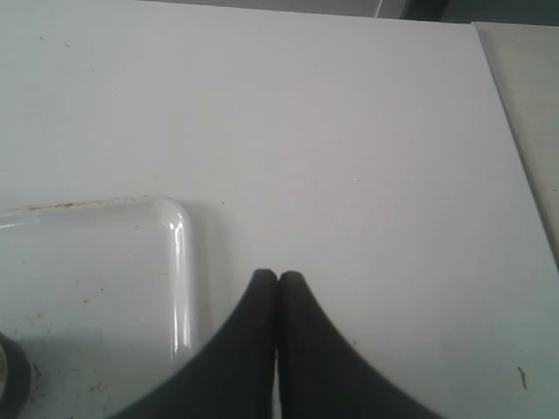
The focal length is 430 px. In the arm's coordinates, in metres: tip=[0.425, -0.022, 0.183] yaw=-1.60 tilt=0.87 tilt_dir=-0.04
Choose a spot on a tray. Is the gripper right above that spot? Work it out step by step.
Tray: at (98, 281)
Where the gripper would land: (266, 377)
Error right in the image ≈ -0.117 m
Error up in the image ≈ 0.060 m
Image right, in the arm's axes = (cos(yaw), sin(yaw)) = (cos(-1.60), sin(-1.60)) = (-0.029, -1.000)
Image up, in the arm's axes = (-sin(yaw), cos(yaw)) = (1.000, -0.029)
Move = error right × image right + error up × image up = -0.117 × (-0.029, -1.000) + 0.060 × (1.000, -0.029) = (0.063, 0.115) m
New position = tip + move = (0.425, -0.022) + (0.063, 0.115) = (0.488, 0.093) m
Distance to move = √(0.063² + 0.115²) = 0.131 m
Lined up (within 0.02 m)? 0.131 ≥ 0.02, so no
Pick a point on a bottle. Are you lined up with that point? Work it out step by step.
Bottle: at (14, 364)
Where the gripper would land: (266, 377)
Error right in the image ≈ -0.144 m
Error up in the image ≈ 0.002 m
Image right, in the arm's axes = (cos(yaw), sin(yaw)) = (cos(-1.60), sin(-1.60)) = (-0.029, -1.000)
Image up, in the arm's axes = (-sin(yaw), cos(yaw)) = (1.000, -0.029)
Move = error right × image right + error up × image up = -0.144 × (-0.029, -1.000) + 0.002 × (1.000, -0.029) = (0.006, 0.144) m
New position = tip + move = (0.425, -0.022) + (0.006, 0.144) = (0.431, 0.122) m
Distance to move = √(0.006² + 0.144²) = 0.144 m
Lined up (within 0.02 m)? 0.144 ≥ 0.02, so no
